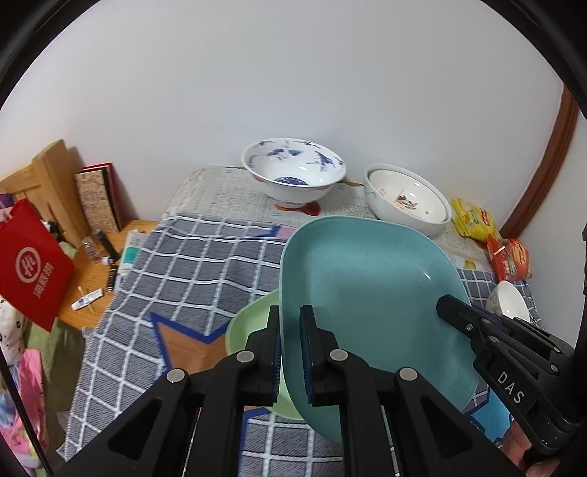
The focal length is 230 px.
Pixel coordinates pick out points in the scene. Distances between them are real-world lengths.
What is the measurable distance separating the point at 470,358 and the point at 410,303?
0.07 m

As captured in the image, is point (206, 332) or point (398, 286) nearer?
point (398, 286)

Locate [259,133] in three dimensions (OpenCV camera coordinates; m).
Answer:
(-0.064, -0.256, 0.425)

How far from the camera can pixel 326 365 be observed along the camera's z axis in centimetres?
7.6

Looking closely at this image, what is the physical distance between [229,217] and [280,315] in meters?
0.29

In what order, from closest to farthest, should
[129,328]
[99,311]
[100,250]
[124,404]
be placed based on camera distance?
[124,404]
[129,328]
[99,311]
[100,250]

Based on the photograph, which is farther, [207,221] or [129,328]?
[207,221]

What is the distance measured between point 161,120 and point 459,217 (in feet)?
2.42

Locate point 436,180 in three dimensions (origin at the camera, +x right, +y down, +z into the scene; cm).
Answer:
(37.3, -19.1, 46.6)

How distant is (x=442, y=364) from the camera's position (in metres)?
0.12

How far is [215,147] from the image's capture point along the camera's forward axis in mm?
447

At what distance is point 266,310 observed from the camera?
25.5 cm

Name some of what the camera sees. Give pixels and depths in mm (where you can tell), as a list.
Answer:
- red bag (33, 271)
- light green plate (250, 330)
- teal plate (371, 293): 155 mm

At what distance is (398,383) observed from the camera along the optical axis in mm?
62

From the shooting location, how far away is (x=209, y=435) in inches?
1.61

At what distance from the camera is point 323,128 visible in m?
0.41

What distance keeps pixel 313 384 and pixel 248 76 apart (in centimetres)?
47.8

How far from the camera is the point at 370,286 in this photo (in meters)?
0.16
